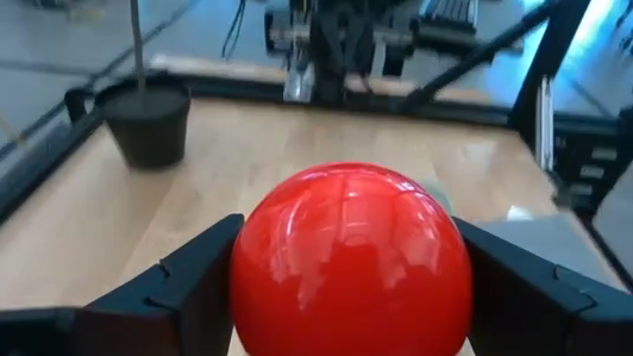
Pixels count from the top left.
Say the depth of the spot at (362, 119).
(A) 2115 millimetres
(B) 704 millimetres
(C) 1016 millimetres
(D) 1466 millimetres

B

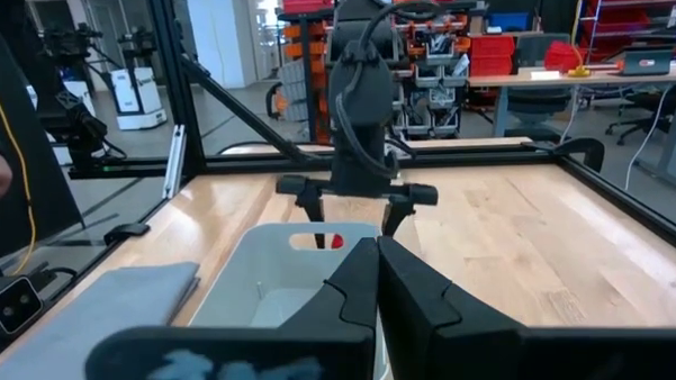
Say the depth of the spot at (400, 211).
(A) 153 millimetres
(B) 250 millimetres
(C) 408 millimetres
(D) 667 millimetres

C

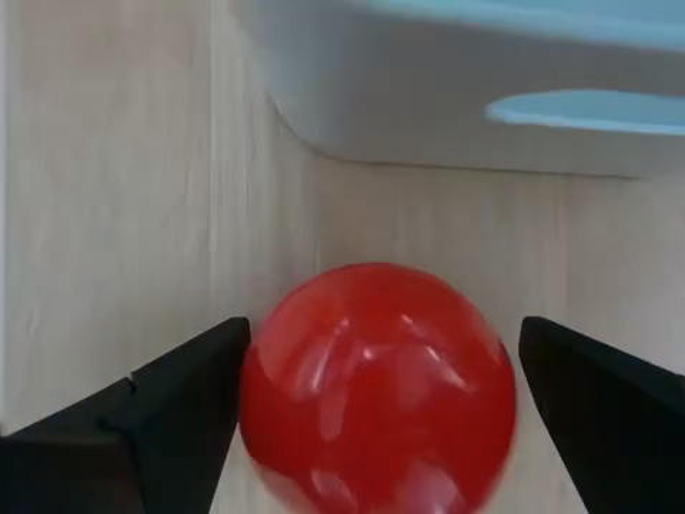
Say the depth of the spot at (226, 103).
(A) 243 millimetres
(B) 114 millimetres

B

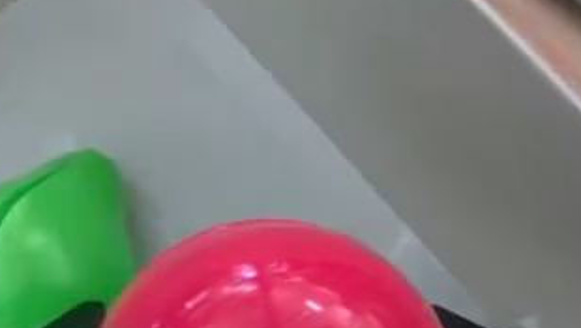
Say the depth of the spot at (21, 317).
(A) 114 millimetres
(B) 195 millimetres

A

